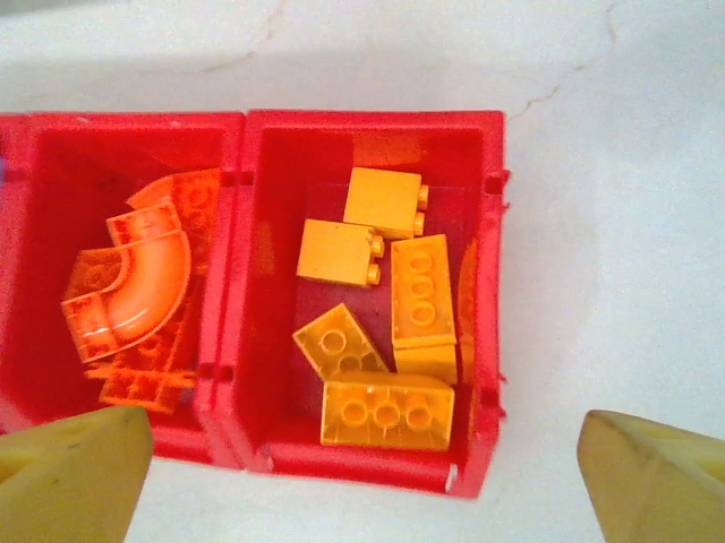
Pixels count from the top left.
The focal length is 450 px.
Query: Find out if the surface at [337, 114] is farther than 500 millimetres from the camera
Yes or no?
Result: no
Query: What distance is the surface at [707, 151] from the camera at? (Unit: millimeters)
Result: 252 millimetres
Query: Is the surface at [248, 120] or is the surface at [453, 178] the farther one from the camera?
Result: the surface at [453, 178]
Query: Say how far the surface at [411, 178] is from the surface at [337, 114]. (Unit: millimeters)
Result: 56 millimetres
Query: Find the distance between the surface at [44, 355] and the camera. (Unit: millimeters)
Result: 235 millimetres
